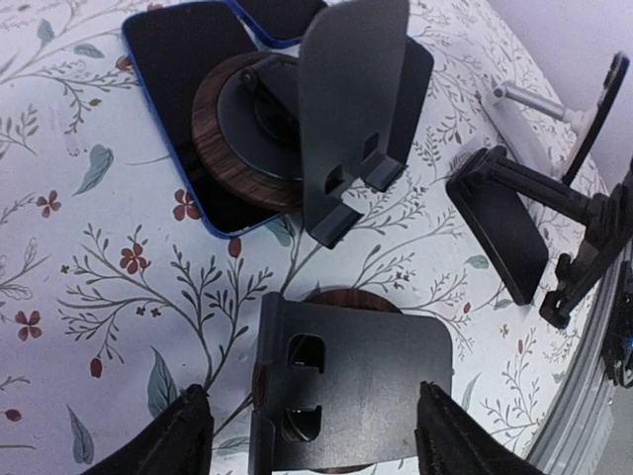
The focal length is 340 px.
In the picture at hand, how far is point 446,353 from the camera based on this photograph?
0.15m

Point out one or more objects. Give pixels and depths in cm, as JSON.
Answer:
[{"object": "wooden-based phone stand", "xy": [351, 99], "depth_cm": 11.9}, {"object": "tall black stand", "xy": [495, 228], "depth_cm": 21.8}, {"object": "blue-rimmed phone", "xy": [178, 89], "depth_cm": 15.0}]

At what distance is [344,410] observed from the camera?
12.2cm

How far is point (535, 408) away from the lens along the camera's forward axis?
205 mm

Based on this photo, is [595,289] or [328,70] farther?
[595,289]

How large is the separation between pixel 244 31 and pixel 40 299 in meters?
0.18

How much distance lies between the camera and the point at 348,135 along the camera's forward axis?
133mm

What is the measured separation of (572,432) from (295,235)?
1.080 feet

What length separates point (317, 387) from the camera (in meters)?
0.12

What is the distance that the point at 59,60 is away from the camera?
0.14 m

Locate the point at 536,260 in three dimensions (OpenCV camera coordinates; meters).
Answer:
(0.180, 0.023, 0.232)

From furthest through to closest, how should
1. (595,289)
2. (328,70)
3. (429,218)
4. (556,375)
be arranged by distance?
(595,289) > (556,375) > (429,218) > (328,70)

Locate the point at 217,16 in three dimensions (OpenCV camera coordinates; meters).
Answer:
(-0.059, -0.131, 0.170)

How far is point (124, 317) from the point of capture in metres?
0.12

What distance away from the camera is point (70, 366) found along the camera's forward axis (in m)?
0.11

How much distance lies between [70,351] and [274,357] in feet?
0.29

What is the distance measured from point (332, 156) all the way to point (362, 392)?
97 mm

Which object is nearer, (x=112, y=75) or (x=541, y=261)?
(x=112, y=75)
